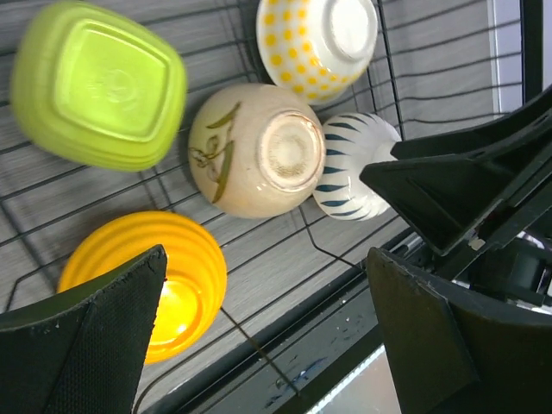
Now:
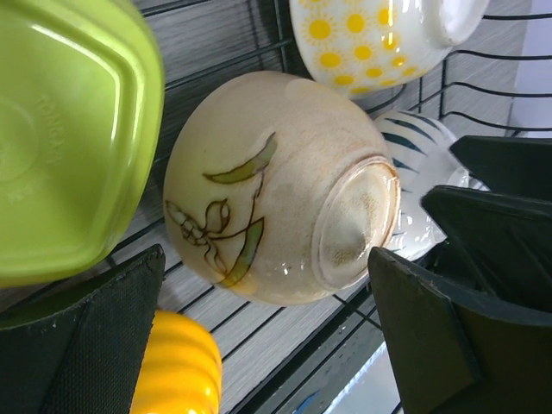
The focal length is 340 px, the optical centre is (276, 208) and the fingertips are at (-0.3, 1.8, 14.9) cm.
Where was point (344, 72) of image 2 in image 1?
[295, 82]
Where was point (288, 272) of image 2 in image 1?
[248, 172]
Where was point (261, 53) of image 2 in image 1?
[247, 73]
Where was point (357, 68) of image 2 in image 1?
[302, 79]
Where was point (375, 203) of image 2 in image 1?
[305, 143]
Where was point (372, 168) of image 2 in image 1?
[295, 118]
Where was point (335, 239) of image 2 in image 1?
[276, 157]
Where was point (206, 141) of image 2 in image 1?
[208, 111]
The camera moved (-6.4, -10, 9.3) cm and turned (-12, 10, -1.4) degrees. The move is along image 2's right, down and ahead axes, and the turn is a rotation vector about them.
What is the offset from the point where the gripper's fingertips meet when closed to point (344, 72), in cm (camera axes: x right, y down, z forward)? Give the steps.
Same point in image 1: (295, 82)
Lens distortion: small
With the camera's turn undone = (295, 82) rotated by (12, -10, 1.4) degrees = (238, -8)
Parallax in x = 238 - 344 = -106 px
Pixels from centre = 238 - 276 = -38 px
Depth = (focal length · move right - pixels from centre · move ahead) / parallax = (340 · (-6.4) - (-38) · 9.3) / (-106) = (-2176 - (-353.4)) / (-106) = -1822.6 / (-106) = 17.2 cm
Right of the camera = (x - centre x) · depth / focal length = (344 - 276) · 17.2 / 340 = 3.4 cm
Down from the camera = (y - centre y) · depth / focal length = (72 - 208) · 17.2 / 340 = -6.9 cm
Offset = (right, down, depth) - fingertips = (3.4, -6.9, 17.2) - (-0.3, 1.8, 14.9) = (3.7, -8.7, 2.3) cm
Between the fingers? no
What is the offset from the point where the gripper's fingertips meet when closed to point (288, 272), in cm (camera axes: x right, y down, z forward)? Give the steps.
Same point in image 1: (248, 172)
Lens distortion: small
With the camera's turn undone = (248, 172) rotated by (12, -10, 1.4) degrees = (186, 93)
Parallax in y = 93 - 272 = -179 px
Pixels from centre = 93 - 208 = -115 px
Depth = (focal length · move down - pixels from centre · move ahead) / parallax = (340 · (-10) - (-115) · 9.3) / (-179) = (-3400 - (-1069.5)) / (-179) = -2330.5 / (-179) = 13.0 cm
Right of the camera = (x - centre x) · depth / focal length = (288 - 276) · 13.0 / 340 = 0.5 cm
Down from the camera = (y - centre y) · depth / focal length = (272 - 208) · 13.0 / 340 = 2.4 cm
Offset = (right, down, depth) - fingertips = (0.5, 2.4, 13.0) - (-0.3, 1.8, 14.9) = (0.8, 0.6, -1.9) cm
Between the fingers? maybe
